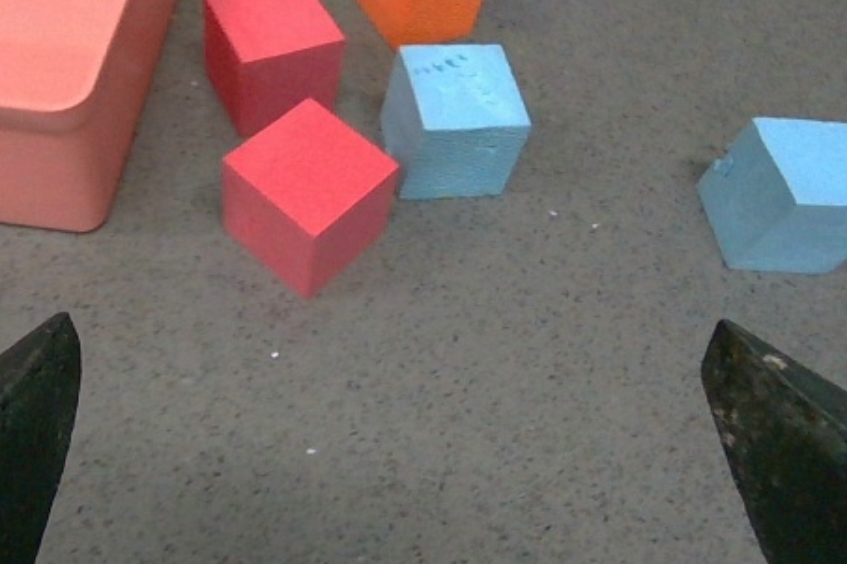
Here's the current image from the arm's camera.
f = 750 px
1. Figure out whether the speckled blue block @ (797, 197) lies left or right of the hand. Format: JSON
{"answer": "right"}
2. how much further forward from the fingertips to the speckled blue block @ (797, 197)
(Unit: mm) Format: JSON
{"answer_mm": 233}
